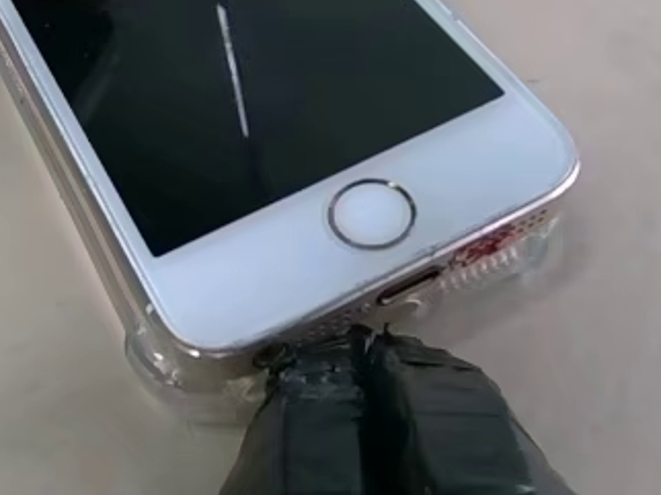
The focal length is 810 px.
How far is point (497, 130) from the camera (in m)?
0.107
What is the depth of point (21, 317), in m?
0.117
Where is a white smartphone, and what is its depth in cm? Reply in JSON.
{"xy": [360, 146], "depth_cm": 10.8}
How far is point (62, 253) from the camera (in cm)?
12.2
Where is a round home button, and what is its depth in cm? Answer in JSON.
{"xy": [370, 214], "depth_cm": 10.2}
